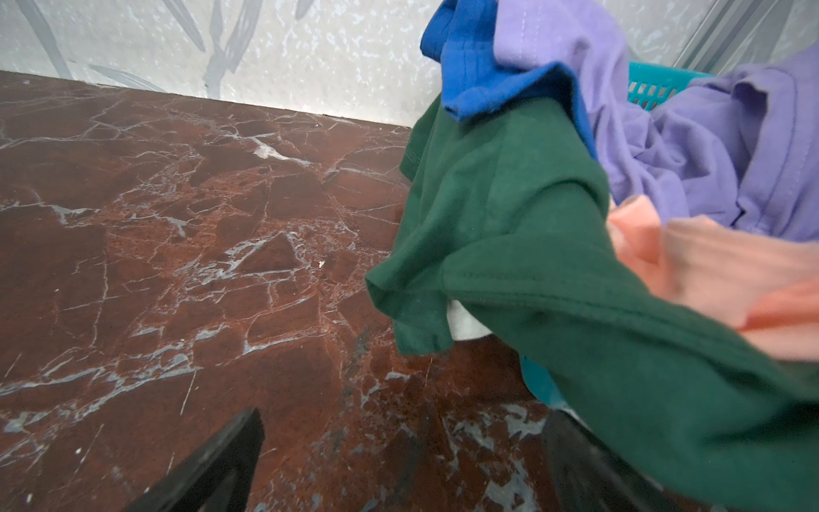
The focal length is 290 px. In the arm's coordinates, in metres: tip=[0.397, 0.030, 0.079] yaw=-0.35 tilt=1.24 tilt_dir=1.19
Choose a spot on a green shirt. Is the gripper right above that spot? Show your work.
Green shirt: at (510, 222)
Spot straight below the gripper: (381, 470)
Gap right in the image ≈ 0.038 m
Gap up in the image ≈ 0.053 m
Image right, in the arm's axes = (cos(yaw), sin(yaw)) = (cos(-0.35), sin(-0.35)) = (0.939, -0.343)
Image up, in the arm's axes = (-sin(yaw), cos(yaw)) = (0.343, 0.939)
Move = gap right × image right + gap up × image up = 0.038 × (0.939, -0.343) + 0.053 × (0.343, 0.939) = (0.054, 0.037) m
Goal = tip + move = (0.397, 0.030) + (0.054, 0.037) = (0.451, 0.067) m
Length of the move = √(0.054² + 0.037²) = 0.065 m
Lined up (within 0.02 m)? 0.065 ≥ 0.02, so no
